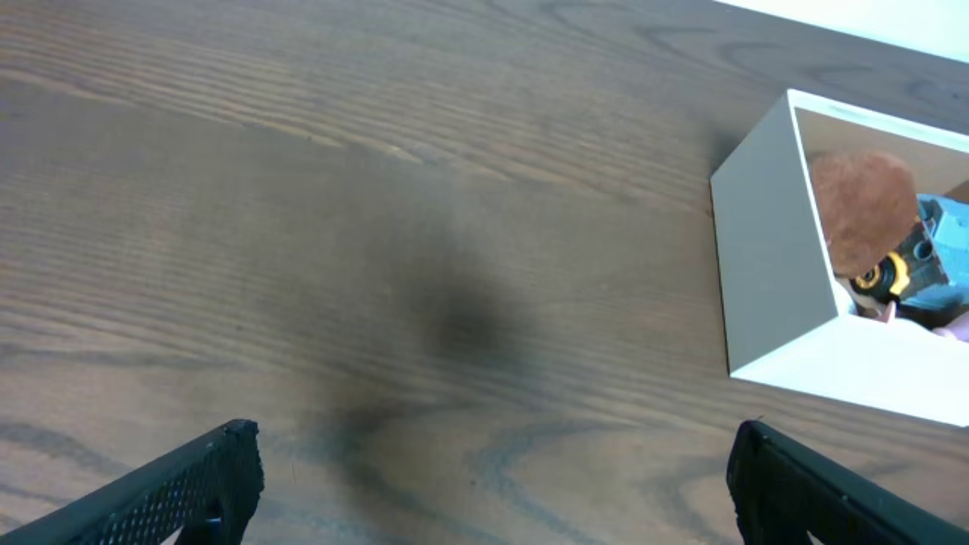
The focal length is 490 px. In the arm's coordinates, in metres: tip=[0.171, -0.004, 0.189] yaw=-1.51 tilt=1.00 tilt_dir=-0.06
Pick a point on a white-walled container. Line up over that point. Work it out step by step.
White-walled container: at (809, 348)
Going straight down, the gripper lands at: (416, 520)
Offset right in the image ≈ 0.218 m
Offset up in the image ≈ 0.091 m
Image right, in the arm's axes = (cos(yaw), sin(yaw)) = (cos(-1.51), sin(-1.51)) = (0.061, -0.998)
Image up, in the arm's axes = (-sin(yaw), cos(yaw)) = (0.998, 0.061)
Move = offset right × image right + offset up × image up = 0.218 × (0.061, -0.998) + 0.091 × (0.998, 0.061) = (0.104, -0.212) m
Goal = tip + move = (0.171, -0.004) + (0.104, -0.212) = (0.275, -0.216) m
Length of the move = √(0.104² + (-0.212)²) = 0.236 m
Lined up before the move (within 0.02 m)? 0.236 ≥ 0.02, so no
